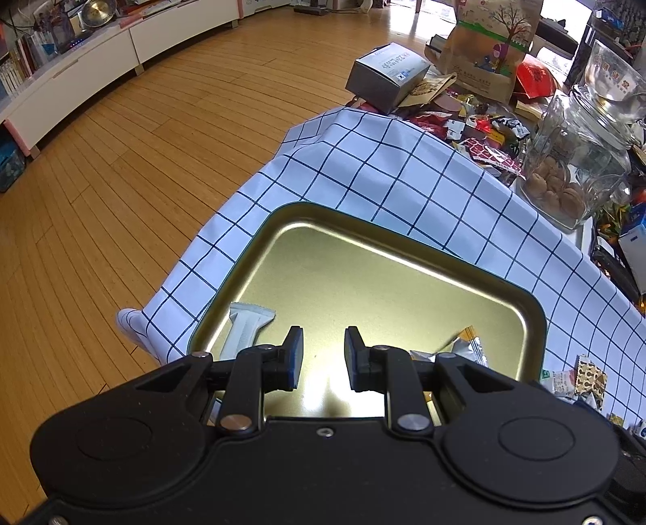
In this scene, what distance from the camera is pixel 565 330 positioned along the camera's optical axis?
10.35 inches

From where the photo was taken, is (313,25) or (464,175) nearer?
(464,175)

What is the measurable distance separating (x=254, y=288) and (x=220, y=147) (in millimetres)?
674

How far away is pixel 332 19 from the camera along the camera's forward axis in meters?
1.47

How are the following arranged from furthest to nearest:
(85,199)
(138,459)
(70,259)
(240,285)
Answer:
(85,199) → (70,259) → (240,285) → (138,459)

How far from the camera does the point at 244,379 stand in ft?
0.26

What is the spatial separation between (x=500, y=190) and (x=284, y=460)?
32.6cm

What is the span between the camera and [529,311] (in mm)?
255

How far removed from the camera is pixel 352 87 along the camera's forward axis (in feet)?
1.24

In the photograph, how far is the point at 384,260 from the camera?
0.973 ft

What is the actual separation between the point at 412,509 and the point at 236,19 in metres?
2.09

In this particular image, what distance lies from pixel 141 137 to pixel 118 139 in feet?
0.38

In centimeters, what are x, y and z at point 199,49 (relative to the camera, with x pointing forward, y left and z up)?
(120.7, 67.9, 113.8)

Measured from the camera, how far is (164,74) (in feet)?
3.52

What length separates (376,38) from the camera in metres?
1.30

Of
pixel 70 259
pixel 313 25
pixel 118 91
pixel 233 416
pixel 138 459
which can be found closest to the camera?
pixel 138 459

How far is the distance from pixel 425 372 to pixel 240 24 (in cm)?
211.4

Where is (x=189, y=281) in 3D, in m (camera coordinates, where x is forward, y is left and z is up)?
(0.277, 0.135, -0.018)

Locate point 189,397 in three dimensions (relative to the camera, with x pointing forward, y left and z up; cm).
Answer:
(6.8, 3.6, -3.5)

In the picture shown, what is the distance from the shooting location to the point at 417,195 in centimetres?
29.5

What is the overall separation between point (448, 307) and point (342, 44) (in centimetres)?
147.8

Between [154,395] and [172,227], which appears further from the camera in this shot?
[172,227]

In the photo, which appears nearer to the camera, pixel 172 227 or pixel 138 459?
pixel 138 459
